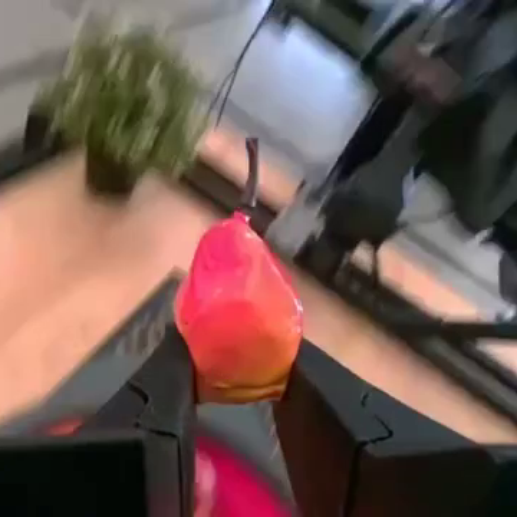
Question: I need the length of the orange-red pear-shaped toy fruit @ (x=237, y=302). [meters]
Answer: approx. 0.04 meters

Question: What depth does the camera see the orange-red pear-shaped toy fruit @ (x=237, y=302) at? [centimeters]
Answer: approx. 9 centimeters

